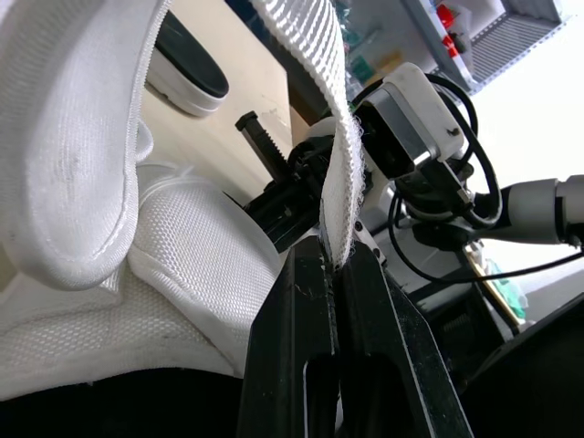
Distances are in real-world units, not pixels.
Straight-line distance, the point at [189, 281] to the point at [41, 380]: 0.041 metres.
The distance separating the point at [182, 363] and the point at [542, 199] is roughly 0.368 metres.
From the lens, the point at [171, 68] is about 0.271 metres away.
